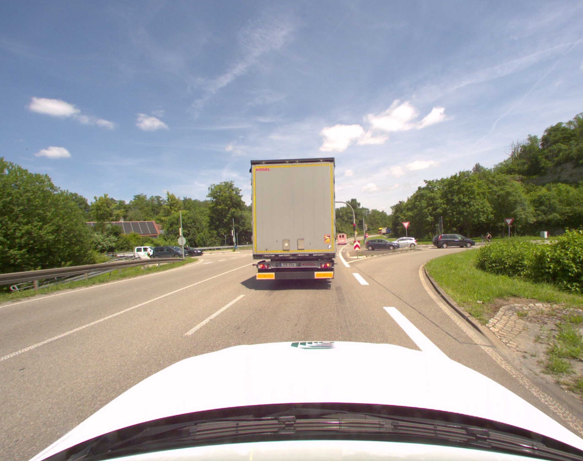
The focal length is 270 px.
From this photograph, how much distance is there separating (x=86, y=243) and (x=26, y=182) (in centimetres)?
494

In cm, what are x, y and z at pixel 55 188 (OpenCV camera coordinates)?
(-1471, -257, 1796)

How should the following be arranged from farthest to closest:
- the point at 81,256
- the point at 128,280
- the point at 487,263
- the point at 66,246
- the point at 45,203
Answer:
the point at 81,256, the point at 66,246, the point at 45,203, the point at 128,280, the point at 487,263

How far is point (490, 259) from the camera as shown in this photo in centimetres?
1080

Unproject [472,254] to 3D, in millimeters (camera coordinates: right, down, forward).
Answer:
(12635, 1629, 17764)

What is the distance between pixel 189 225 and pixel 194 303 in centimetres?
6205

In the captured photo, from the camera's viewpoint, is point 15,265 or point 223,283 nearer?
point 223,283

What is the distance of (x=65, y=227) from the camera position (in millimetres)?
18863

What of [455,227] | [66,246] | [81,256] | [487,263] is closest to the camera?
[487,263]

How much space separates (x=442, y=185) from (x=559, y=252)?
50.8 metres

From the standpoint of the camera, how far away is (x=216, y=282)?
10.6 meters

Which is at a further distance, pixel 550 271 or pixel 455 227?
pixel 455 227

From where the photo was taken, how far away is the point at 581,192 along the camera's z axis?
51315 millimetres

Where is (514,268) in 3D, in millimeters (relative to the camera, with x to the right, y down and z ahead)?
(8122, 1369, 9124)

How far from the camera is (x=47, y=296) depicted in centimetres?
876

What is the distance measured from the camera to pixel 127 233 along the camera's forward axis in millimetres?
59110

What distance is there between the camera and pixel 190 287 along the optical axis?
31.2 feet

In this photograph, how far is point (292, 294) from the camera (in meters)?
7.50

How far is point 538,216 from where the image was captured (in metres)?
55.0

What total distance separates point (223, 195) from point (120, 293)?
160ft

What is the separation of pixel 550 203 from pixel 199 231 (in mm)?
74682

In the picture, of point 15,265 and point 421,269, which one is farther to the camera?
point 15,265

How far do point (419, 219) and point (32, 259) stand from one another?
5430 centimetres
